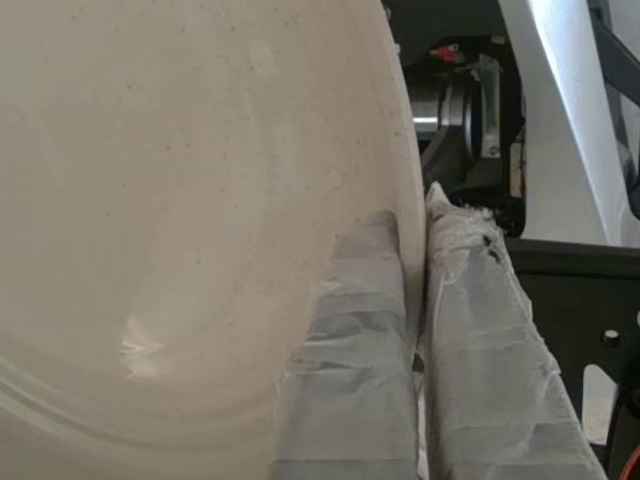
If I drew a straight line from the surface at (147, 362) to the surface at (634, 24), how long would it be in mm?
989 millimeters
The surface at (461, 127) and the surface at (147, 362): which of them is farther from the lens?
the surface at (461, 127)
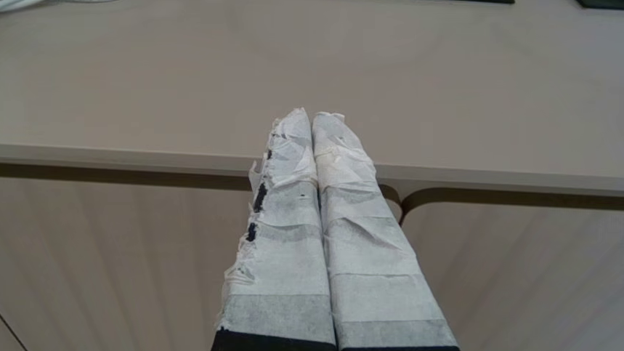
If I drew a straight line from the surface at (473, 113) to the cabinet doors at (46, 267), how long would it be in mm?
423 millimeters
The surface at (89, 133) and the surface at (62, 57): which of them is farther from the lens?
the surface at (62, 57)
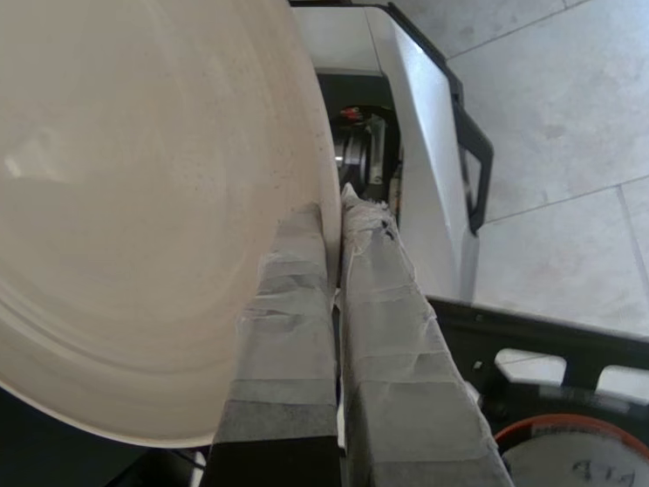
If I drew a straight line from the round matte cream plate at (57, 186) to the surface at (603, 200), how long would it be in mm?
1111 millimeters
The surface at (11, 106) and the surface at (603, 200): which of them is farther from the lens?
the surface at (603, 200)
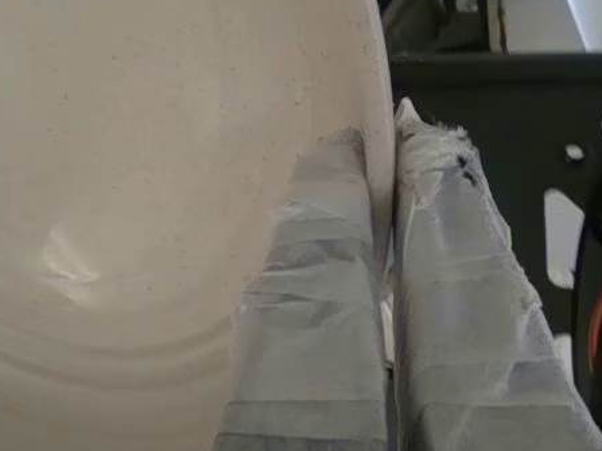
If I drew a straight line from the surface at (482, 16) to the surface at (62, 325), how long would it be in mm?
818 millimeters
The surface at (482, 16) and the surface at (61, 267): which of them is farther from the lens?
the surface at (482, 16)
